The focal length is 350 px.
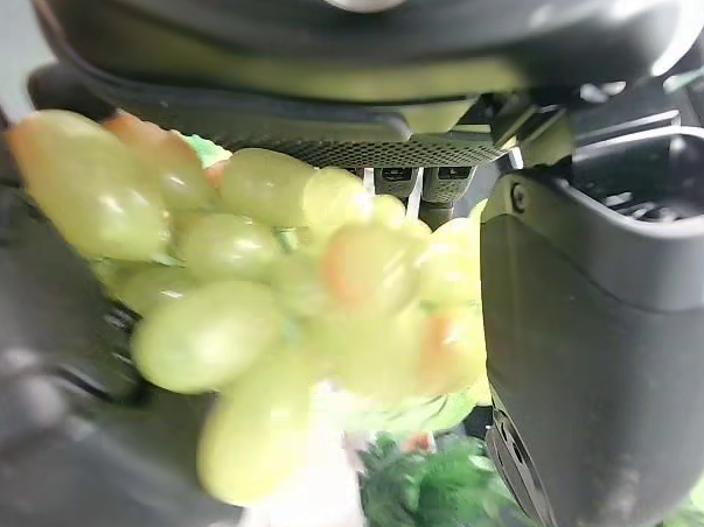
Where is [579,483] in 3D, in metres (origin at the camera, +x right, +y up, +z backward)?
(0.043, -0.042, -0.064)

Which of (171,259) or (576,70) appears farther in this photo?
(171,259)

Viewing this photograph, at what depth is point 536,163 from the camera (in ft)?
0.195

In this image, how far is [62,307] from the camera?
0.068 m

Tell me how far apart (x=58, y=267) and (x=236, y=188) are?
37 millimetres

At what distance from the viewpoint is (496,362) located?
0.244 feet

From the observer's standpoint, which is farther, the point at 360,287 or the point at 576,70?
the point at 360,287

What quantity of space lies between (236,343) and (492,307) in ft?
0.171

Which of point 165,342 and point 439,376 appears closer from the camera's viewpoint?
point 165,342

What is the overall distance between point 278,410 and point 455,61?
2.63 inches

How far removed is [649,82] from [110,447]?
104 millimetres

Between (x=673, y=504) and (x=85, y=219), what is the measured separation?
123 mm

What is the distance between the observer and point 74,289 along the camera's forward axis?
0.071 meters

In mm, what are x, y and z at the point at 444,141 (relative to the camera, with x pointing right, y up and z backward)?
(21, 28, -81)

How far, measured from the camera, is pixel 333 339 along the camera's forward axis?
80 millimetres

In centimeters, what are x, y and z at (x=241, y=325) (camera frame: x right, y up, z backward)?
(-2.1, -1.2, -6.7)

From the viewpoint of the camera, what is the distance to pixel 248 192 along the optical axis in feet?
0.267

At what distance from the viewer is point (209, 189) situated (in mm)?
80

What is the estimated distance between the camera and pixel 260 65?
5.2cm

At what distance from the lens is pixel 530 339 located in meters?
0.065

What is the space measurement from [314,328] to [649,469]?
2.57 inches
